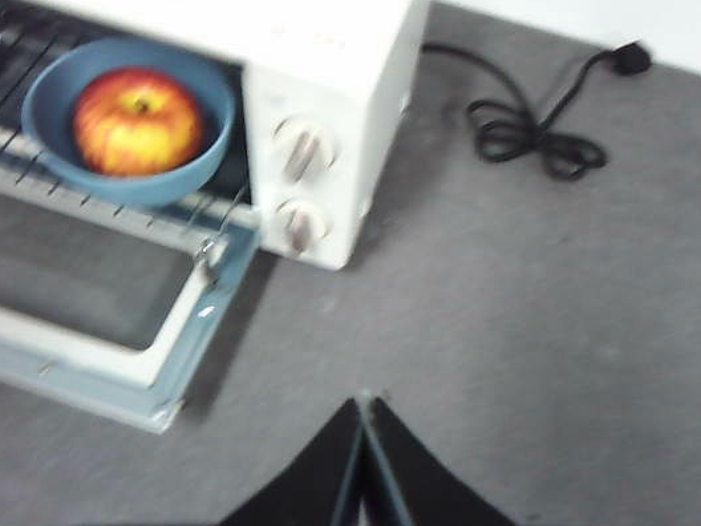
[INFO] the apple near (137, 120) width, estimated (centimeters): 7.7
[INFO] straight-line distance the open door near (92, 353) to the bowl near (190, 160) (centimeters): 14.3
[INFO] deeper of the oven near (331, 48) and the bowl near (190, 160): bowl
